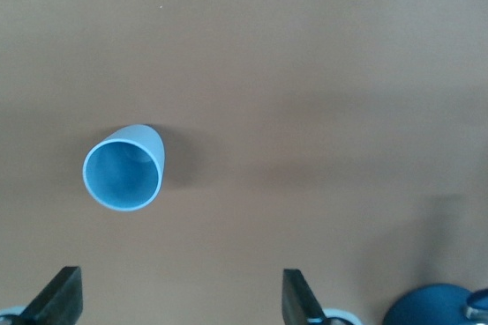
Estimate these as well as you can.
<question>Please give the horizontal and the vertical move that line up the jaws with the sky blue cup at column 123, row 166.</question>
<answer>Left: 9.1 centimeters; up: 1.2 centimeters</answer>
<question>How far ahead of your fingertips is the sky blue cup at column 123, row 166, counting only the way the gripper faces?</question>
<answer>~26.4 centimeters</answer>
